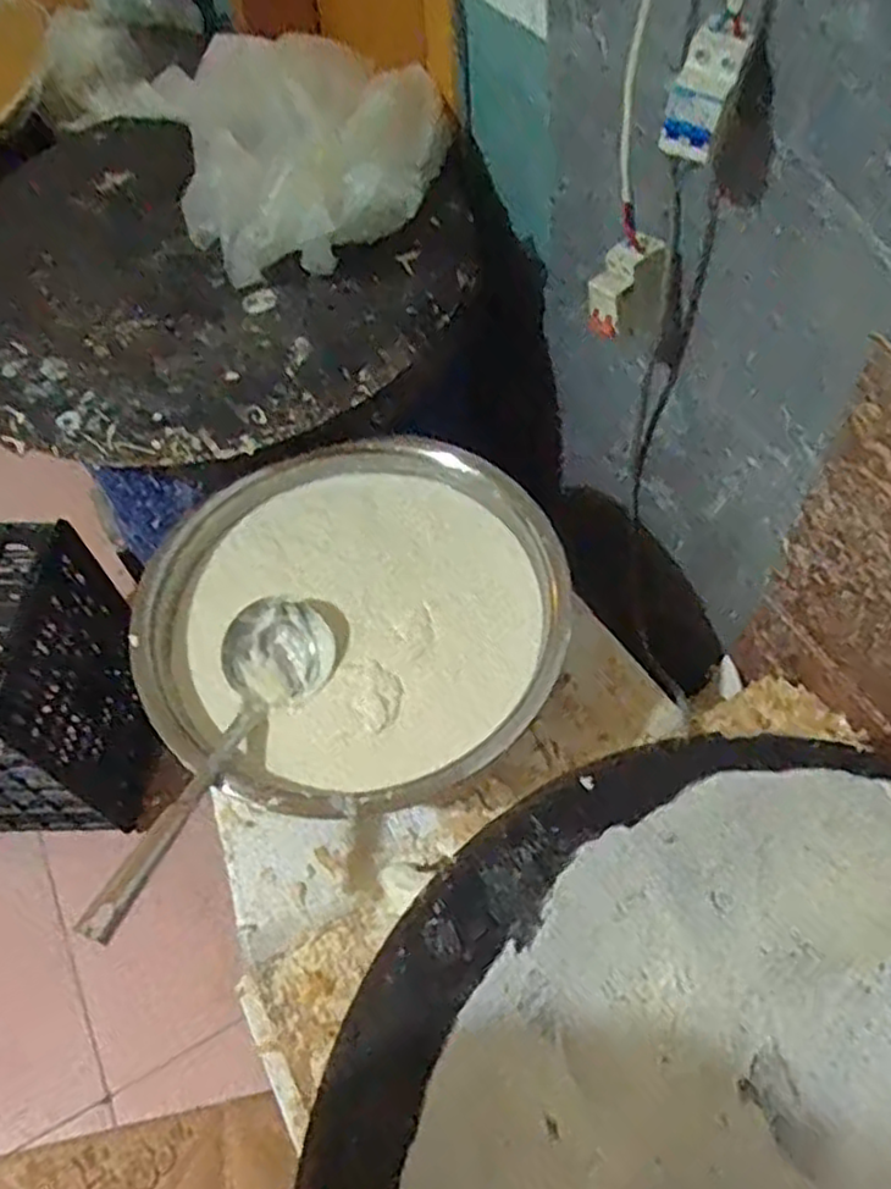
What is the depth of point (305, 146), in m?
0.878
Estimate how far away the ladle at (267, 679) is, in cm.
73.6
